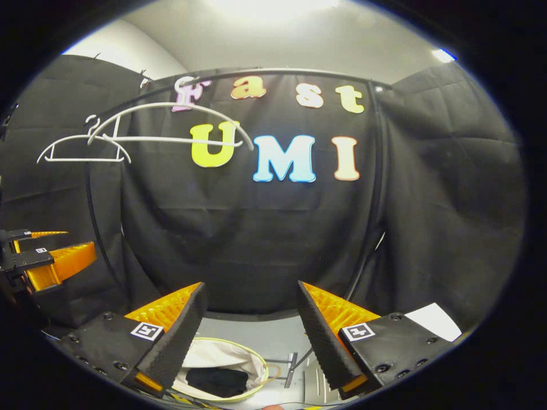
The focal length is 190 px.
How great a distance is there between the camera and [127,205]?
86.8cm

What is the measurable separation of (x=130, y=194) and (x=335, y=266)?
4.640ft

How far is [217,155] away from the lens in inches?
36.66

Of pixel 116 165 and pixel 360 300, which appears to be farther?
pixel 360 300

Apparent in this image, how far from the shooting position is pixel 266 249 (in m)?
0.964

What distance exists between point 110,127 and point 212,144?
72.5cm

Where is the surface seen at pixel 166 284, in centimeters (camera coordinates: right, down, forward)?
(-69.7, 60.1, 94.7)

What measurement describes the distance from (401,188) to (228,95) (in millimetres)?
1186

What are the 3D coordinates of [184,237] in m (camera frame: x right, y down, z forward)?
(-0.500, 0.212, 0.935)

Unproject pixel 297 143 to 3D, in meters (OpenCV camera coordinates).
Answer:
(0.139, -0.382, 0.951)

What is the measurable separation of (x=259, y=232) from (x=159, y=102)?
1.213 meters

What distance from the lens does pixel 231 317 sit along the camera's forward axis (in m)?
1.017

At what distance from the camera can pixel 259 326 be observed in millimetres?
996

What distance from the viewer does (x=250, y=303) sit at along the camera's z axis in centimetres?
100.3

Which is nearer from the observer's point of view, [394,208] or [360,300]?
[394,208]

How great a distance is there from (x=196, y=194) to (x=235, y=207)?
236 mm

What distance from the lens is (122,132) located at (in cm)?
83.1

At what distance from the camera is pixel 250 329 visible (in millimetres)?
958

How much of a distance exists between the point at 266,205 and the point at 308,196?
9.06 inches

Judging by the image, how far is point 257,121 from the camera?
949mm
